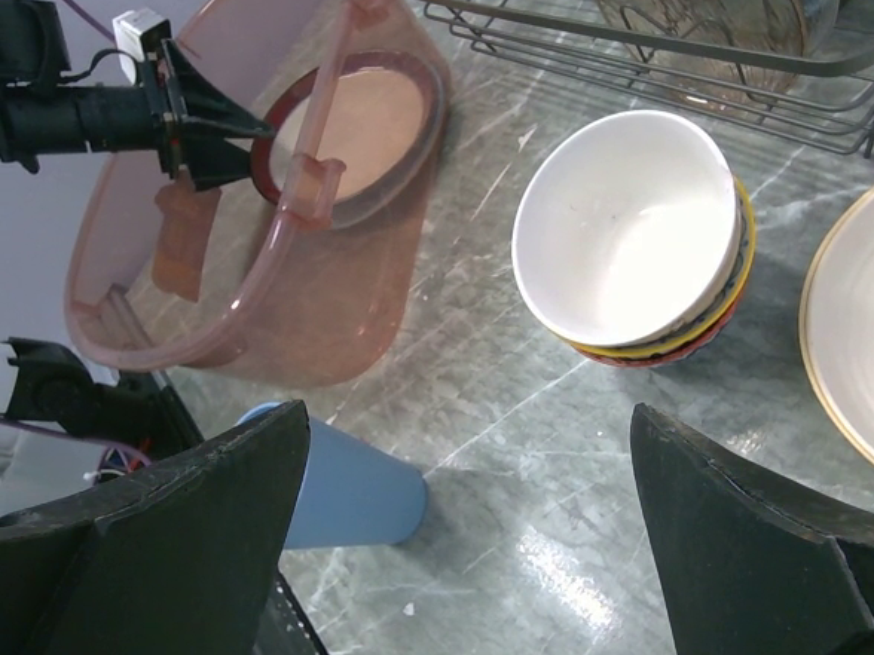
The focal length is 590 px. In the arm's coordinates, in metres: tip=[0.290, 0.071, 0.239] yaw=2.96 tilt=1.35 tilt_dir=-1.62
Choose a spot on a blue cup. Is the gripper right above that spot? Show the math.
Blue cup: pixel (361, 496)
Spot straight below the gripper: (693, 527)
Offset right in the picture ≈ -0.180 m
Offset up in the picture ≈ 0.023 m
Picture right, in the arm's axes = (cos(yaw), sin(yaw)) = (cos(2.96), sin(2.96)) = (-0.984, 0.181)
Picture up, in the arm's axes = (-sin(yaw), cos(yaw)) = (-0.181, -0.984)
Move = offset right * picture right + offset up * picture up = -0.180 * (-0.984, 0.181) + 0.023 * (-0.181, -0.984) = (0.173, -0.055) m
Target = tip + move = (0.290, 0.071) + (0.173, -0.055) = (0.463, 0.016) m
Distance to move = sqrt(0.173^2 + (-0.055)^2) = 0.182 m
Lined up (within 0.02 m)? 0.182 >= 0.02, so no
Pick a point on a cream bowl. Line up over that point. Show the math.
Cream bowl: pixel (626, 219)
Spot straight below the gripper: (693, 527)
Offset right in the picture ≈ 0.008 m (as if seen from straight overhead; perspective puts the point's pixel left of the landing spot)
Offset up in the picture ≈ 0.149 m
Picture right, in the arm's axes = (cos(yaw), sin(yaw)) = (cos(2.96), sin(2.96)) = (-0.984, 0.181)
Picture up, in the arm's axes = (-sin(yaw), cos(yaw)) = (-0.181, -0.984)
Move = offset right * picture right + offset up * picture up = 0.008 * (-0.984, 0.181) + 0.149 * (-0.181, -0.984) = (-0.035, -0.145) m
Target = tip + move = (0.290, 0.071) + (-0.035, -0.145) = (0.255, -0.074) m
Distance to move = sqrt((-0.035)^2 + (-0.145)^2) = 0.149 m
Already lined up (within 0.02 m)? 0.149 >= 0.02, so no
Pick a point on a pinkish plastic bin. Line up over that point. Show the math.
Pinkish plastic bin: pixel (305, 274)
Spot straight below the gripper: (693, 527)
Offset right in the picture ≈ -0.223 m
Offset up in the picture ≈ 0.181 m
Picture right, in the arm's axes = (cos(yaw), sin(yaw)) = (cos(2.96), sin(2.96)) = (-0.984, 0.181)
Picture up, in the arm's axes = (-sin(yaw), cos(yaw)) = (-0.181, -0.984)
Move = offset right * picture right + offset up * picture up = -0.223 * (-0.984, 0.181) + 0.181 * (-0.181, -0.984) = (0.187, -0.218) m
Target = tip + move = (0.290, 0.071) + (0.187, -0.218) = (0.477, -0.147) m
Distance to move = sqrt(0.187^2 + (-0.218)^2) = 0.287 m
Already lined up (within 0.02 m)? 0.287 >= 0.02, so no
